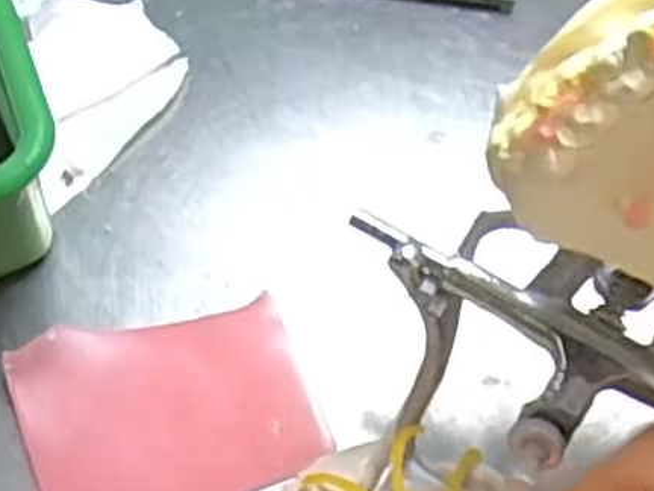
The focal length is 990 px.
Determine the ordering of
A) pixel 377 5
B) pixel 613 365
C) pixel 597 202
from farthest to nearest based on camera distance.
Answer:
1. pixel 377 5
2. pixel 613 365
3. pixel 597 202

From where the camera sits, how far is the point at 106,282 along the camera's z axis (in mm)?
278

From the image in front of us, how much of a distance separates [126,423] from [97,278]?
45 mm

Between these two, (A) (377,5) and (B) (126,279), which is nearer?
(B) (126,279)

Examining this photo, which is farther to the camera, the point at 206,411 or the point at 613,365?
the point at 206,411

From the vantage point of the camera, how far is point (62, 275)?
0.916 ft

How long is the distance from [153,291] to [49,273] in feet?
0.104

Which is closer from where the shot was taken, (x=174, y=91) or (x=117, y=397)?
(x=117, y=397)

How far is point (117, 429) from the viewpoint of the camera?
256 mm

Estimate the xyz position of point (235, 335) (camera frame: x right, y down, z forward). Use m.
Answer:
(-0.025, 0.024, 0.268)

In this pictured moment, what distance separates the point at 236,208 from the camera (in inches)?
11.38

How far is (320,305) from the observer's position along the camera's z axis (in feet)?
0.907

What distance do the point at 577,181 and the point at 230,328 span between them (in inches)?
5.16

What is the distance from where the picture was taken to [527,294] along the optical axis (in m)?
0.211

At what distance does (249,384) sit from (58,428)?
51 millimetres

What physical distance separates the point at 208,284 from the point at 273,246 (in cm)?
2.2

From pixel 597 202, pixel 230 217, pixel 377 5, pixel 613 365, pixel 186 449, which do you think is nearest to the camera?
pixel 597 202

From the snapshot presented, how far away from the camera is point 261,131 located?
0.988 ft

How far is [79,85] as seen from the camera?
30.1 centimetres

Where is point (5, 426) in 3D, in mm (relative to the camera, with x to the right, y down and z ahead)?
(-85, 48, 260)

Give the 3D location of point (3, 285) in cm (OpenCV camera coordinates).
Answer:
(-9.2, 1.1, 27.7)

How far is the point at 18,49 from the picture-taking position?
23.1 cm

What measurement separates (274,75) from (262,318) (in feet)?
0.272
